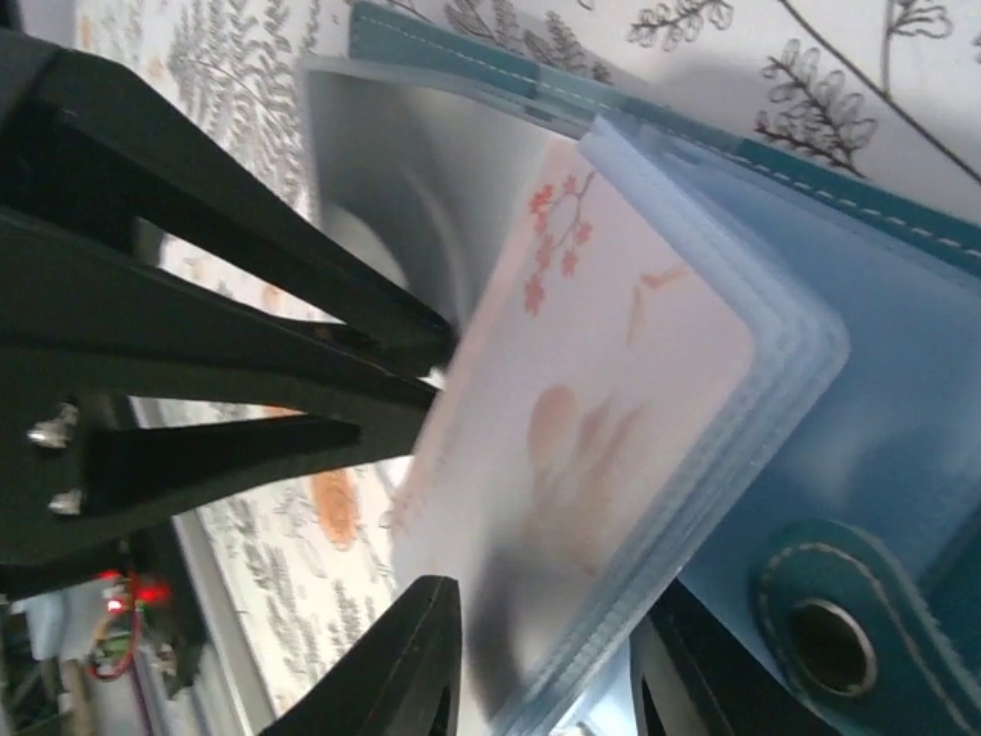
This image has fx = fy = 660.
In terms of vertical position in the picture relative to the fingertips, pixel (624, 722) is further down.
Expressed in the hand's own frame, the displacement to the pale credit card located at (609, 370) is 0.3in right, 1.5in up and 0.1in forward.
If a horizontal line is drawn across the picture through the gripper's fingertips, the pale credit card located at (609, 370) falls above it.
